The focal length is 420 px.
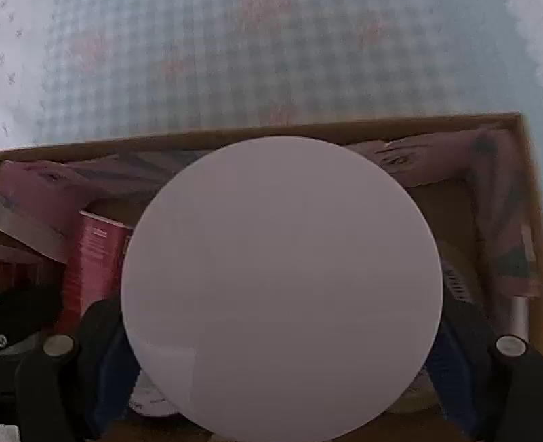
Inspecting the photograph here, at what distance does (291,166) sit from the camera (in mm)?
89

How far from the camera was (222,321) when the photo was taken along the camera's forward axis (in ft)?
0.275

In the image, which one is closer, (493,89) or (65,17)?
(493,89)

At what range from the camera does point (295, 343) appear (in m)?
0.082

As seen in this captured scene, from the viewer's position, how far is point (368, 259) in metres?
0.084

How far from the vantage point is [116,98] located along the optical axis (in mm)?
320

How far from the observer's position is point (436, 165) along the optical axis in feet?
0.723

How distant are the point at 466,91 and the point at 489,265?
0.122m

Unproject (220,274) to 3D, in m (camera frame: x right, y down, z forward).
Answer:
(-0.010, 0.011, 0.085)

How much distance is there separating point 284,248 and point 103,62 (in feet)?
1.052

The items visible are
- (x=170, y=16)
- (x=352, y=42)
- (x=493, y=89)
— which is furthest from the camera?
(x=170, y=16)

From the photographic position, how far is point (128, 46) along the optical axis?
324mm

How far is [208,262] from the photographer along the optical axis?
0.281 feet

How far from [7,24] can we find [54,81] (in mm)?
142

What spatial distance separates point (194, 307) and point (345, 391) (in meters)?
0.035

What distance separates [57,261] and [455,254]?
0.895 ft

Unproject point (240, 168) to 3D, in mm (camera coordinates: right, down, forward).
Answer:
(-7, -11, 90)

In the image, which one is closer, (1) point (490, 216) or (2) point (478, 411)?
(2) point (478, 411)

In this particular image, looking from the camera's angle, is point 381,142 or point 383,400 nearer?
point 383,400

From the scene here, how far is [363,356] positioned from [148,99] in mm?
287

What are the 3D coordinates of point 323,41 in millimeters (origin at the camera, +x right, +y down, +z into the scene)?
(39, -131, 286)

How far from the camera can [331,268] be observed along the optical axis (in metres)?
0.084

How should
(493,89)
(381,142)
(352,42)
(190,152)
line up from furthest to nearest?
(352,42), (493,89), (190,152), (381,142)
